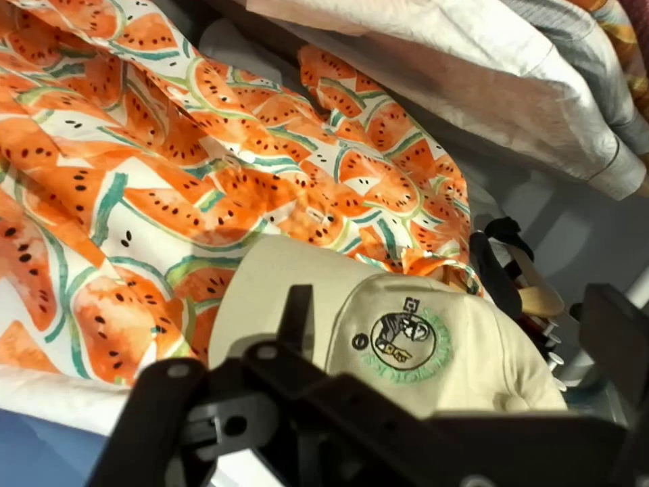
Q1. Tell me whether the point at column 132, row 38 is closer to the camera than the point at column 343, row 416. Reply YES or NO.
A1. NO

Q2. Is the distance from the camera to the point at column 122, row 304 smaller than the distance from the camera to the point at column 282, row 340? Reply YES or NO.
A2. NO

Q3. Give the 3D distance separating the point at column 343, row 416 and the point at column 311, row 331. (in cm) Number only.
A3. 5.7

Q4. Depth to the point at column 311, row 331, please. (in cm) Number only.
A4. 14.3

